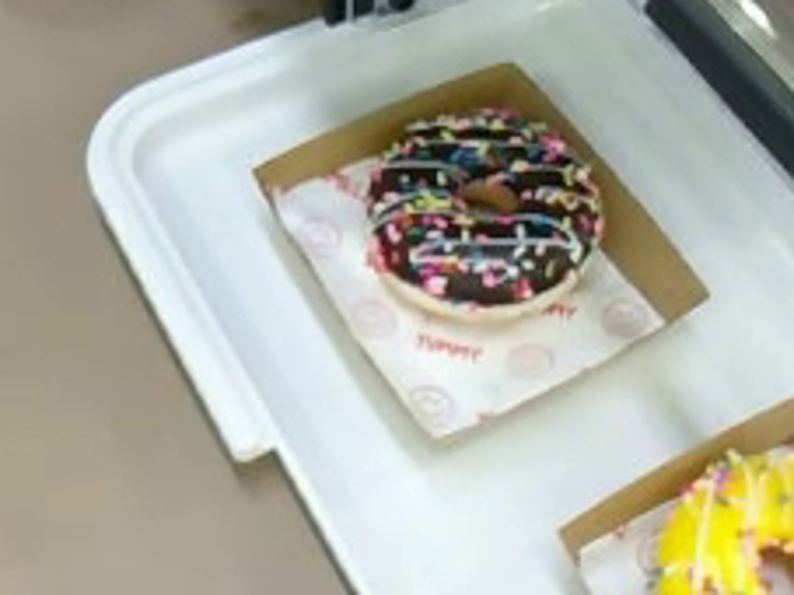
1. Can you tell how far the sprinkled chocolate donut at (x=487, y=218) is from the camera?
Depth: 0.488 m.
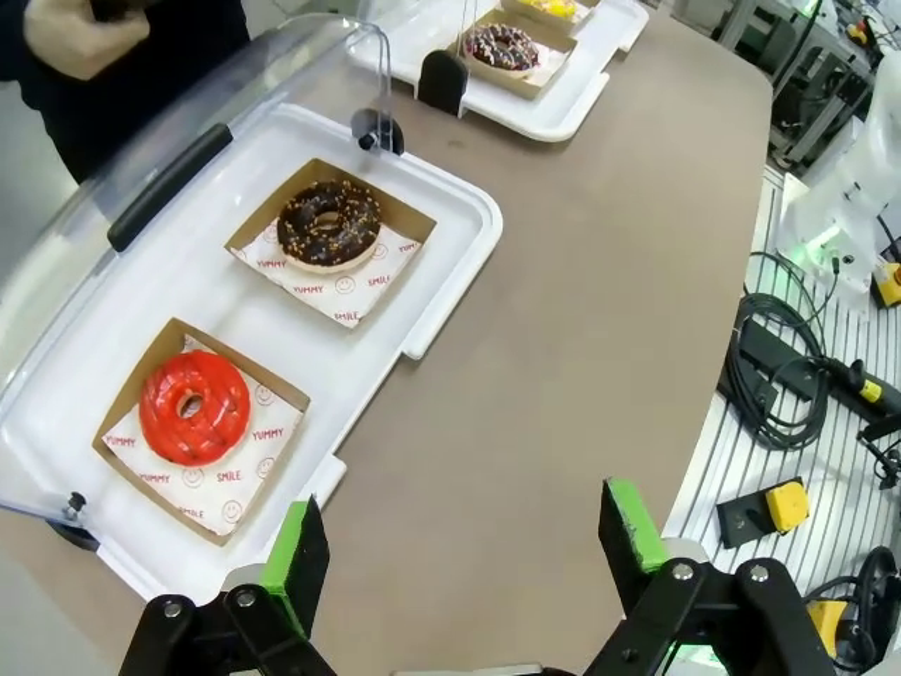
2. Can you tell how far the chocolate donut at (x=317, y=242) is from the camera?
Depth: 0.416 m.
